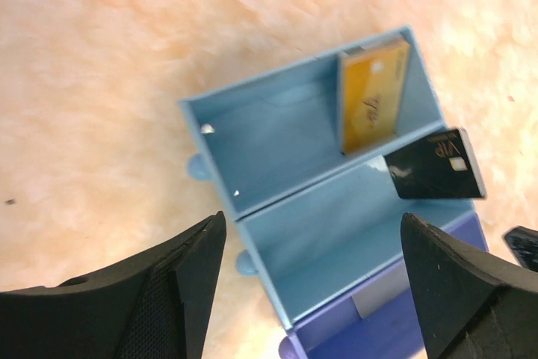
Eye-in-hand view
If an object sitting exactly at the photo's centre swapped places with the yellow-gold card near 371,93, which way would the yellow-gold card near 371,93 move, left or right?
left
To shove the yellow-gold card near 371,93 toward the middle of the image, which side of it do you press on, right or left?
right
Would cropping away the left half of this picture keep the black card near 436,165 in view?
yes
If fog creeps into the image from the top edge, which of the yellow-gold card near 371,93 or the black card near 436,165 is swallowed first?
the yellow-gold card
